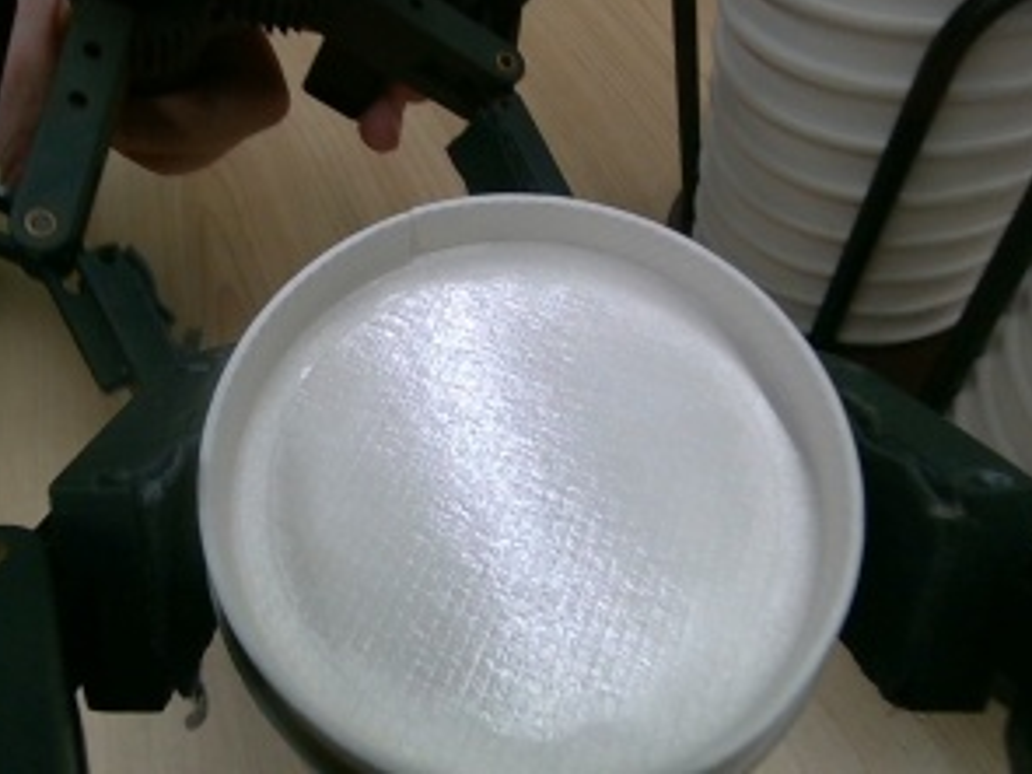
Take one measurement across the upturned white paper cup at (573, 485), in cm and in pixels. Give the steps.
Real size ≈ 6.6 cm
Endpoints: (201, 485), (862, 485)
Size in the image = 862 - 201 = 661 px
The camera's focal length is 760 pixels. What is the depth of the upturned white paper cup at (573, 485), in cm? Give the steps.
Distance from the camera = focal length × real size / size in the image = 760 × 6.6 / 661 = 7.6 cm
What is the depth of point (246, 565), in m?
0.075
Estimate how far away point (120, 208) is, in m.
0.336
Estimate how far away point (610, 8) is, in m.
0.353
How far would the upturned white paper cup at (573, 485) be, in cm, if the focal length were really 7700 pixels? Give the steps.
Distance from the camera = focal length × real size / size in the image = 7700 × 6.6 / 661 = 76.9 cm
